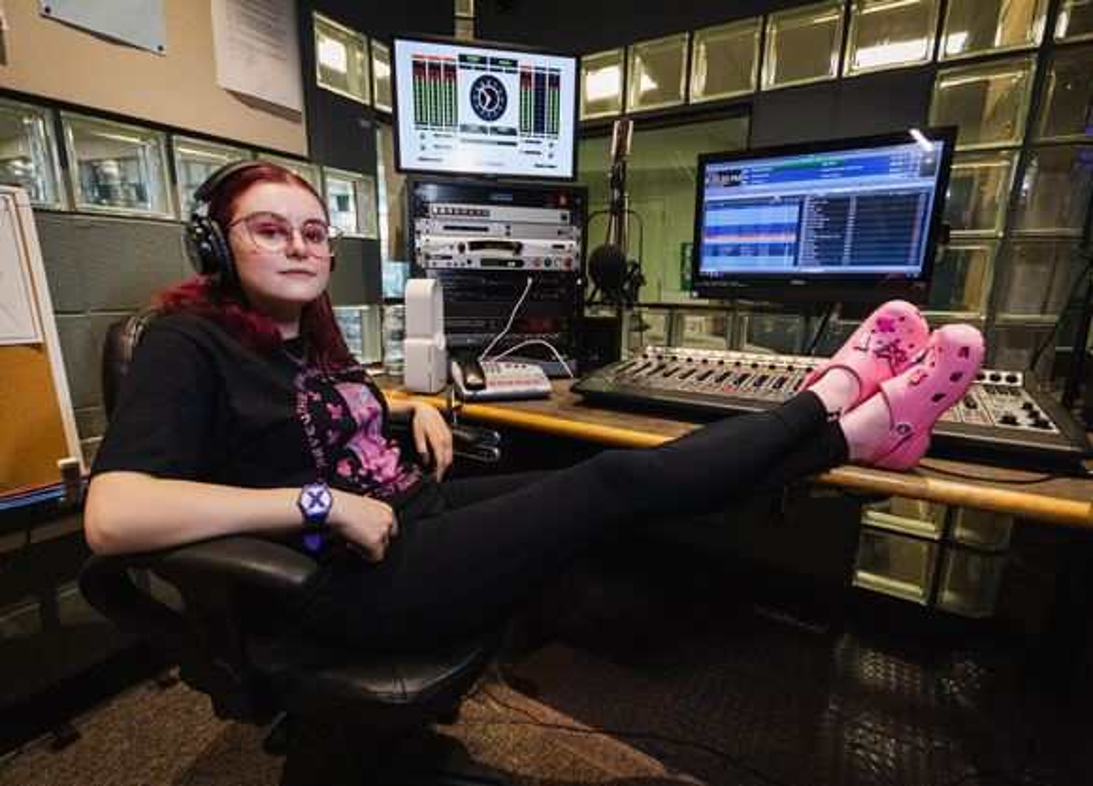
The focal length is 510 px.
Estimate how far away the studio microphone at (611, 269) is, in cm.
141.5
